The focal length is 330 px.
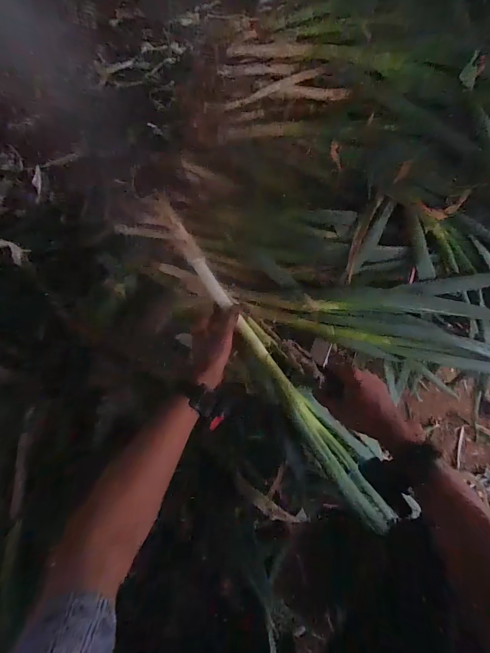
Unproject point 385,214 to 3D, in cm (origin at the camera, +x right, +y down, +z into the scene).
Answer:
(29.9, -23.8, 65.2)

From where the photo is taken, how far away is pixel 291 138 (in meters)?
0.75

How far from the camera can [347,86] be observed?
64.9 cm

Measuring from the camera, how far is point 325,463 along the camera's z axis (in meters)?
0.60

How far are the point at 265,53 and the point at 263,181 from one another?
312mm

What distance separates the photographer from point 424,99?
57.9 cm

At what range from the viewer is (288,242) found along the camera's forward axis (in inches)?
27.35

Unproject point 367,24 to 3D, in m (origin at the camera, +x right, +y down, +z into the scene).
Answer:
(0.249, -0.612, 0.599)

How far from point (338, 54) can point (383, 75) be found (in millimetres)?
117

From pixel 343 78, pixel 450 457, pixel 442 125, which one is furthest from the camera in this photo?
pixel 450 457

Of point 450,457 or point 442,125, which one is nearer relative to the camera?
point 442,125

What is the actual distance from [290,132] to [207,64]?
27.5 cm

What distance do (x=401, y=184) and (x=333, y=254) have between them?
206 mm

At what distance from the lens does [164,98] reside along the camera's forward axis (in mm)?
795

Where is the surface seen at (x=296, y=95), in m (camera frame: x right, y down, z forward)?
(0.122, -0.539, 0.713)

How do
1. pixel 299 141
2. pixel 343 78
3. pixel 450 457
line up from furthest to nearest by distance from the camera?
1. pixel 450 457
2. pixel 299 141
3. pixel 343 78

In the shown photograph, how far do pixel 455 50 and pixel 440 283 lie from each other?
430 millimetres

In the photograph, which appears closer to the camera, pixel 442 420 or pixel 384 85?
pixel 384 85

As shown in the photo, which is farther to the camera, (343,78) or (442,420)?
(442,420)

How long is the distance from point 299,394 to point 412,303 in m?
0.32

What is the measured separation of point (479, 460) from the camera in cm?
88.1

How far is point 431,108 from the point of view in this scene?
580 mm

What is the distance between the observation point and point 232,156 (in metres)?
0.81
